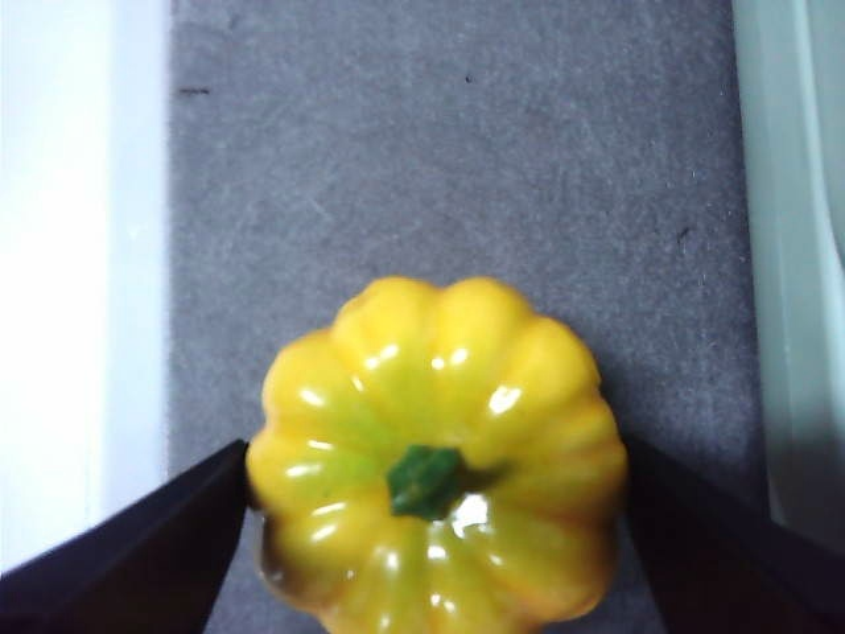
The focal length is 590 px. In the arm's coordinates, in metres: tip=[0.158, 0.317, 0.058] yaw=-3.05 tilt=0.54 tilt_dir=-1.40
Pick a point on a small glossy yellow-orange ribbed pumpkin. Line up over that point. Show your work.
Small glossy yellow-orange ribbed pumpkin: pixel (436, 449)
Going straight down, the gripper lands at: (437, 458)
Gap right in the picture ≈ 0.001 m
Gap up in the picture ≈ 0.003 m
Picture right, in the arm's axes = (cos(yaw), sin(yaw)) = (cos(-3.05), sin(-3.05)) = (-0.996, -0.091)
Picture up, in the arm's axes = (-sin(yaw), cos(yaw)) = (0.091, -0.996)
Move = gap right · picture right + gap up · picture up = 0.001 · (-0.996, -0.091) + 0.003 · (0.091, -0.996) = (-0.001, -0.003) m
Target = tip + move = (0.158, 0.317) + (-0.001, -0.003) = (0.157, 0.314) m
Length of the move = √((-0.001)² + (-0.003)²) = 0.003 m
Already lined up (within 0.02 m)? 0.003 < 0.02, so yes
